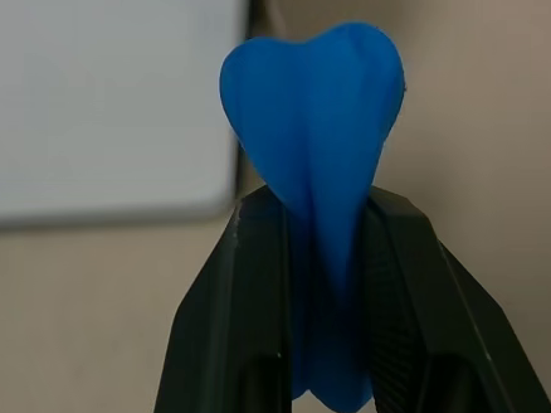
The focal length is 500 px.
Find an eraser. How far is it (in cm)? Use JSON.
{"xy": [315, 115], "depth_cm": 8.4}
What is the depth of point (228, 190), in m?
0.192
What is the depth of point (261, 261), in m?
0.067
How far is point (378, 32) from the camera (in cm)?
8.8
